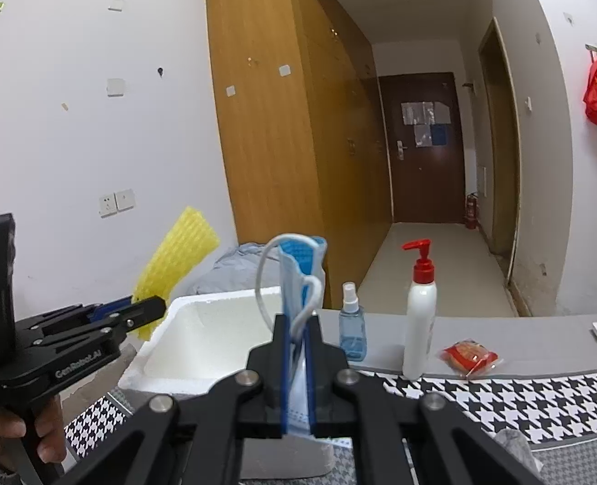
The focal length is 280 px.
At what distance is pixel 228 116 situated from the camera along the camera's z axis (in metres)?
1.501

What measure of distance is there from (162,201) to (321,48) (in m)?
1.323

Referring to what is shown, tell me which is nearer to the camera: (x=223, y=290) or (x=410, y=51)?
(x=223, y=290)

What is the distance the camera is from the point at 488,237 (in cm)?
251.1

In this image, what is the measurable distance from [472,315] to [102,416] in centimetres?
193.3

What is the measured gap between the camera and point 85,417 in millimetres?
294

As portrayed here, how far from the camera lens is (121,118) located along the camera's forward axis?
0.979 metres

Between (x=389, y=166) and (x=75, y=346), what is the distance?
152.47 inches

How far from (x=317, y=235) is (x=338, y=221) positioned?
0.848ft

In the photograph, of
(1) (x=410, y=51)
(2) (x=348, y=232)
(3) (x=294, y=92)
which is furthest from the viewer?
(1) (x=410, y=51)

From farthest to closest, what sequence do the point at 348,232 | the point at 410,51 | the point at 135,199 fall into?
the point at 410,51
the point at 348,232
the point at 135,199

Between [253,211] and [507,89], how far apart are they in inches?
97.74

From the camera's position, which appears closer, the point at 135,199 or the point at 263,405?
the point at 263,405

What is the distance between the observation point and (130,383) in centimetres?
18.5

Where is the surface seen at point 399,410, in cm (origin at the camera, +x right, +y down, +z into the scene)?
(2.7, 4.5, 6.2)

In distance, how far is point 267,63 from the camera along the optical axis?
1.290 metres

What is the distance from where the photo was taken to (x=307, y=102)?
4.225 feet

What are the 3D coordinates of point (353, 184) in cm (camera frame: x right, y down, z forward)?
(39.9, -42.5, 198.6)

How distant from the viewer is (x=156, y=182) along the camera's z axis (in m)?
1.198

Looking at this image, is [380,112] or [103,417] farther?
[380,112]

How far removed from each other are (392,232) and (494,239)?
1367 millimetres

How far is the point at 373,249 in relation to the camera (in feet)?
8.595

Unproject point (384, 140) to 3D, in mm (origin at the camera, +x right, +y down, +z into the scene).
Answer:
(1130, -1336, 3385)
